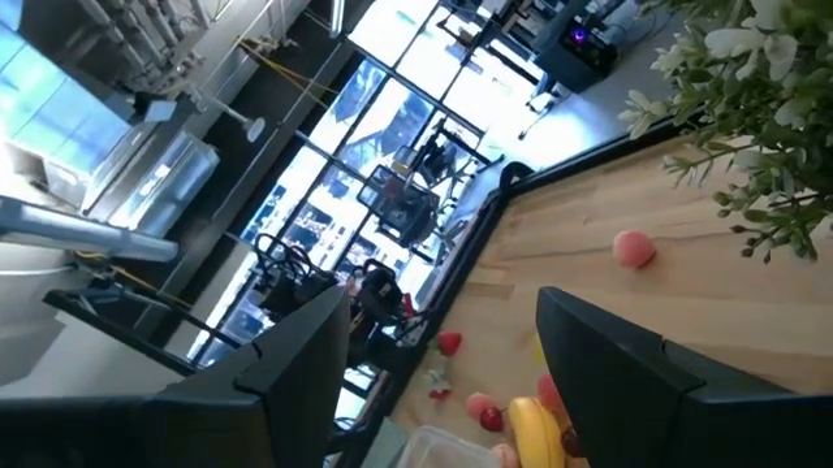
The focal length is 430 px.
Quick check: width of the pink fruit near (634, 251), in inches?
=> 1.2 in
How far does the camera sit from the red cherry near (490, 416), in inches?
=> 16.7 in
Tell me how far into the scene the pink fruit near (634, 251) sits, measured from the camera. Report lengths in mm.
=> 363 mm
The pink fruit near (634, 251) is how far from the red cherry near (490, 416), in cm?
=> 21.1 cm
